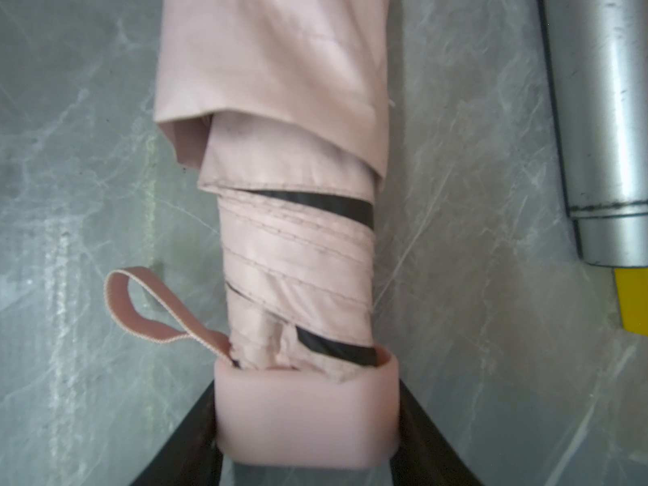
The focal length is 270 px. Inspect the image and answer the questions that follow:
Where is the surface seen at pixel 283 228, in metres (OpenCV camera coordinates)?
(-0.009, -0.003, 0.062)

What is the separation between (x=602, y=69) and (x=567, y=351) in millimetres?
117

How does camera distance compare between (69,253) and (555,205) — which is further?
(555,205)

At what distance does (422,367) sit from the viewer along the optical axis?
0.119m

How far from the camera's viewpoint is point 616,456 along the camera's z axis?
143 mm

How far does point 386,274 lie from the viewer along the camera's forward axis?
116mm

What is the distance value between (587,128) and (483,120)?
0.135 ft

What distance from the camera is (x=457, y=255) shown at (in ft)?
0.411

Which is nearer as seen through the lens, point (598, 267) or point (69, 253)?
point (69, 253)

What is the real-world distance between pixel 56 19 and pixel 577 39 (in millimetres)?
205

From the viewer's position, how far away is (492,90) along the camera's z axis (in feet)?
0.438

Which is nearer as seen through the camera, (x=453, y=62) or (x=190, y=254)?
(x=190, y=254)

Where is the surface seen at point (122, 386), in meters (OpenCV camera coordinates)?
(-0.069, 0.046, 0.090)

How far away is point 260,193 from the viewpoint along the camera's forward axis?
6.0 centimetres

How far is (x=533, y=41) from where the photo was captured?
0.462 feet

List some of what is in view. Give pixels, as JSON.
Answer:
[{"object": "pink umbrella", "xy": [297, 260]}]

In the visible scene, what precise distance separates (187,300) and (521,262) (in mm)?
148

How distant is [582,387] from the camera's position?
140mm
